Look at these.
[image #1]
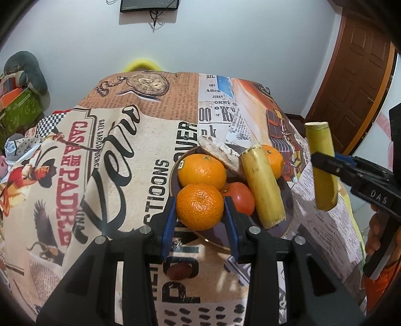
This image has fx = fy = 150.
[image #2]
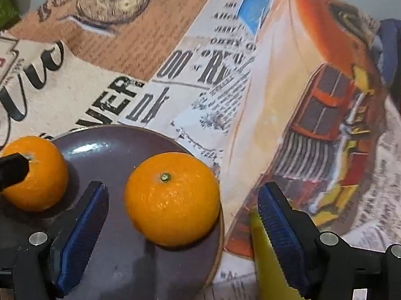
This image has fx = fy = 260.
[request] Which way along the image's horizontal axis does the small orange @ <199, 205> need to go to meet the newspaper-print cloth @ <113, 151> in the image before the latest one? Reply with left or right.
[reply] left
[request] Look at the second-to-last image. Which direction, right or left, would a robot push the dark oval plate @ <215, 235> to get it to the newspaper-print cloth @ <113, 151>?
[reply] left
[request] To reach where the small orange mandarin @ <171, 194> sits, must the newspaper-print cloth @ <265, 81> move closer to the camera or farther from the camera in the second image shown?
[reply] closer
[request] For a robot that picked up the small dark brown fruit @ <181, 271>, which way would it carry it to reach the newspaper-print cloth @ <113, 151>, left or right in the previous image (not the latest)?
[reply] left
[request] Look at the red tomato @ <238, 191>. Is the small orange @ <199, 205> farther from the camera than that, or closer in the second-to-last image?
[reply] closer
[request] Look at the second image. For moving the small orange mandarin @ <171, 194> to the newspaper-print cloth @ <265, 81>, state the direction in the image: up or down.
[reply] up
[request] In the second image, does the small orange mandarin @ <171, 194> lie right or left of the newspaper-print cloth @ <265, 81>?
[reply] left
